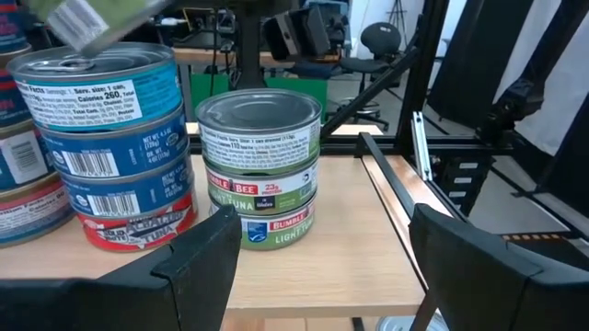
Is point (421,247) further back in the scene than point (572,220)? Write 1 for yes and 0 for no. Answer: 0
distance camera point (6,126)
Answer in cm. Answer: 20.0 centimetres.
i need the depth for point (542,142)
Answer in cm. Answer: 233.5 centimetres.
